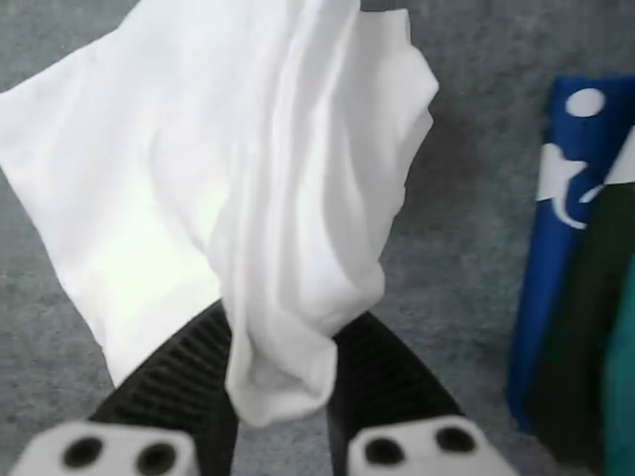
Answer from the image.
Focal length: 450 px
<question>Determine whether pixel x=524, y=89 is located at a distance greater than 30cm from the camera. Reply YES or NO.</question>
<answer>NO</answer>
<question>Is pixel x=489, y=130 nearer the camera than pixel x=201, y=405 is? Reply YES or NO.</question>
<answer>NO</answer>
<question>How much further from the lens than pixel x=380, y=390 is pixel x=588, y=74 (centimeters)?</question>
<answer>8.4cm</answer>
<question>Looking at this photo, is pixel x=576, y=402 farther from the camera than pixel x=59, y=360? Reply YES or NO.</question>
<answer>NO</answer>
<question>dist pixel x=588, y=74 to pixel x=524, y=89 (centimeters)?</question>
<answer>2.5cm</answer>
